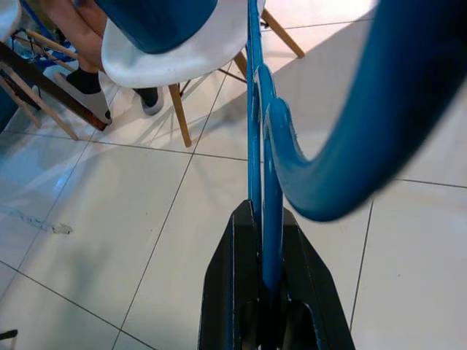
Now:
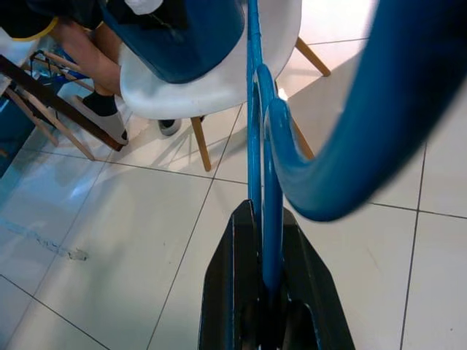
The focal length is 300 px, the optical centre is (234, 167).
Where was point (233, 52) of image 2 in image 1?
[206, 24]
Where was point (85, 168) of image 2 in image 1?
[68, 148]
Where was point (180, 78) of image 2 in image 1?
[158, 48]
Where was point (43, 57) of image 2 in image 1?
[25, 36]
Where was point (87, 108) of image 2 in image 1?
[71, 85]
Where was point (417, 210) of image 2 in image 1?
hidden
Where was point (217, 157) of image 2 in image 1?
[197, 133]
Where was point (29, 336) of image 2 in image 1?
[14, 306]
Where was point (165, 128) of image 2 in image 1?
[147, 108]
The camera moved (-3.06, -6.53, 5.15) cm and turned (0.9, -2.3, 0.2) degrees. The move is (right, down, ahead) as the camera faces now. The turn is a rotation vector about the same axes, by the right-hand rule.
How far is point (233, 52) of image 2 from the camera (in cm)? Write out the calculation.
Same point in image 1: (206, 24)
Lens distortion: small
Without the rotation = (206, 24) rotated by (-0.9, 2.3, -0.2) degrees = (218, 30)
Parallax in y = 30 - 52 = -22 px
Pixels from centre = 30 - 167 = -137 px
Depth = (focal length * move down - pixels from centre * move ahead) / parallax = (300 * (-6.53) - (-137) * 5.15) / (-22) = (-1959 - (-705.55)) / (-22) = -1253.45 / (-22) = 57.0 cm
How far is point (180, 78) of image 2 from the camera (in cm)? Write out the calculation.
Same point in image 1: (158, 48)
Lens distortion: small
Without the rotation = (158, 48) rotated by (-0.9, 2.3, -0.2) degrees = (171, 55)
Parallax in y = 55 - 78 = -23 px
Pixels from centre = 55 - 167 = -112 px
Depth = (focal length * move down - pixels from centre * move ahead) / parallax = (300 * (-6.53) - (-112) * 5.15) / (-23) = (-1959 - (-576.8)) / (-23) = -1382.2 / (-23) = 60.1 cm
